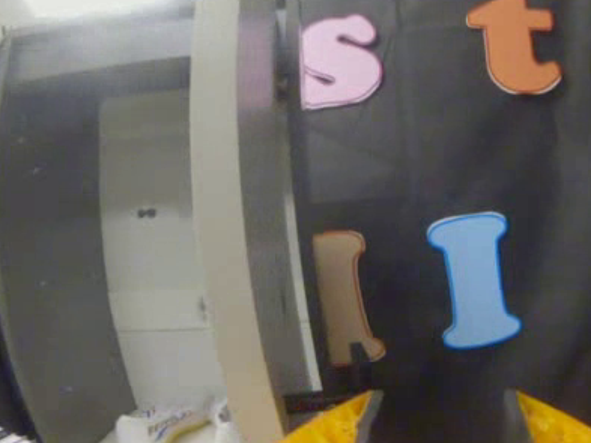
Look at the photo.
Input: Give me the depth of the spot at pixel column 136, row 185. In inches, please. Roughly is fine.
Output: ~31 inches.
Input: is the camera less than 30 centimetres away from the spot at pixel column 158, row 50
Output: Nope.
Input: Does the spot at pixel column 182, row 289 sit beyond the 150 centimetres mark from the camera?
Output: Nope.
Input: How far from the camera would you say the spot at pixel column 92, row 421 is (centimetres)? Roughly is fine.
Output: ~62 centimetres.
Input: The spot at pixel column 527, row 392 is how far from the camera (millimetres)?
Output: ~850 millimetres.
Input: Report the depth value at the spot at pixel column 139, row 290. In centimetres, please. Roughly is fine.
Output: ~78 centimetres.
